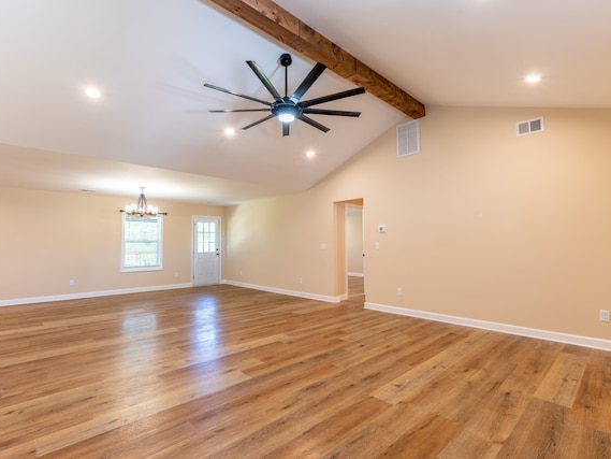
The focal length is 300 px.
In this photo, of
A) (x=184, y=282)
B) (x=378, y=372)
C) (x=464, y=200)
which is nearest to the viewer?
(x=378, y=372)

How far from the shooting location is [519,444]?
6.15 feet

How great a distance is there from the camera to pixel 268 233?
8.04 metres

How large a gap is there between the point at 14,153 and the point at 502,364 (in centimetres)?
650

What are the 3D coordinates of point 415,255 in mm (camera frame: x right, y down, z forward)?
(1852, 435, 5087)

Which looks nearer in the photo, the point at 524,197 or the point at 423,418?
the point at 423,418

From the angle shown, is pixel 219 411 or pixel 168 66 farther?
pixel 168 66

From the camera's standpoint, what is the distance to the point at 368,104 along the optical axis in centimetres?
464

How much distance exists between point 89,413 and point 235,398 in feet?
3.48

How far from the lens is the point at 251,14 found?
2.54 meters

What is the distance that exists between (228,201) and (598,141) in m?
7.73

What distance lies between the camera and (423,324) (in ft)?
15.1

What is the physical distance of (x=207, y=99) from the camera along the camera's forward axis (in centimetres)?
367

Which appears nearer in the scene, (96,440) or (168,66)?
(96,440)

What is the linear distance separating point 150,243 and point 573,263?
8.89 metres

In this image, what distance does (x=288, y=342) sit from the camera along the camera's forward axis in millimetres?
3852

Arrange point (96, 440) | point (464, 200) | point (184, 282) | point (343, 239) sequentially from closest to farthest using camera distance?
point (96, 440), point (464, 200), point (343, 239), point (184, 282)

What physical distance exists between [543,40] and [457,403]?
294 cm

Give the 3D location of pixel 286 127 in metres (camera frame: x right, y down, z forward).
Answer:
(-0.22, -1.18, 3.51)

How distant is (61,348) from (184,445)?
2.87m

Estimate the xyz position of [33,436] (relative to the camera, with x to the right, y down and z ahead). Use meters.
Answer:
(-1.78, 1.36, 2.02)

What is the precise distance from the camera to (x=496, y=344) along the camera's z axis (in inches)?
144

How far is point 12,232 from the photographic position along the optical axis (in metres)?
6.47
